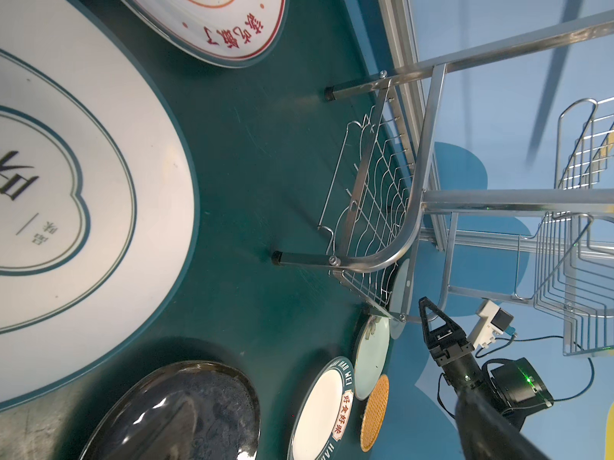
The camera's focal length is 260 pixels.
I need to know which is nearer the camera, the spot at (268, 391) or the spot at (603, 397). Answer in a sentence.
The spot at (268, 391) is closer.

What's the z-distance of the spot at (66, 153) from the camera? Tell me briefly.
Looks like 158 millimetres.

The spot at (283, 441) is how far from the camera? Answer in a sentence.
The camera is 358 millimetres from the spot at (283, 441).

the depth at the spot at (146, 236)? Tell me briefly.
Roughly 188 millimetres.

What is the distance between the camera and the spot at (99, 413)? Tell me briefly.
Around 186 millimetres.

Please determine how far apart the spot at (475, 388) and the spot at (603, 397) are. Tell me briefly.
Somewhere around 465 millimetres.

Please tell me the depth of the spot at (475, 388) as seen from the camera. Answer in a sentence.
The spot at (475, 388) sits about 385 millimetres away.

